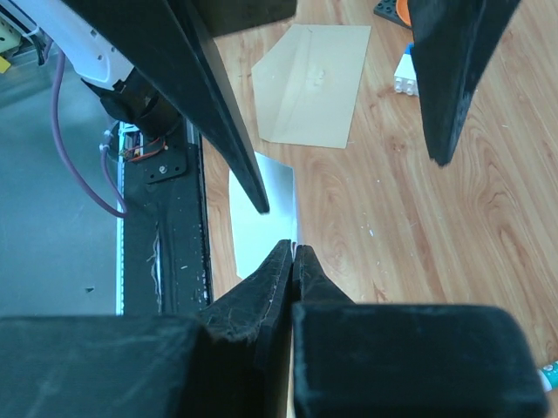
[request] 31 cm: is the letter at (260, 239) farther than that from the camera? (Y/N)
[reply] N.
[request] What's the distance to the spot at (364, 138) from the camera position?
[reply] From the lens, the spot at (364, 138) is about 50.1 cm away.
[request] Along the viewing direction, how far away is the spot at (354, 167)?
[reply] By my estimate, the spot at (354, 167) is 49.0 cm from the camera.
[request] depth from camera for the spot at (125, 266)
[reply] The spot at (125, 266) lies at roughly 53.3 cm from the camera.
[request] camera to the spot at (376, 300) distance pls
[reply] Seen from the camera, the spot at (376, 300) lies at a depth of 42.2 cm.
